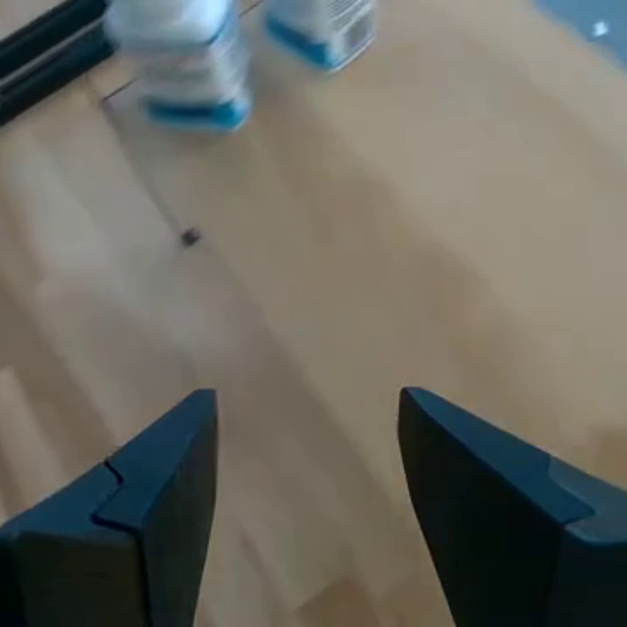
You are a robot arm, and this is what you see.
Distance from the claw tips to the small white bottle at (x=324, y=28) is estimated at 21 cm.
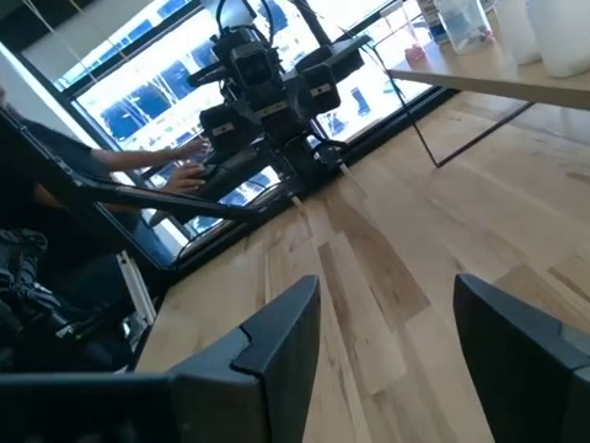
Distance from the claw tips to the white bottle at (x=570, y=22) is estimated at 17 cm.
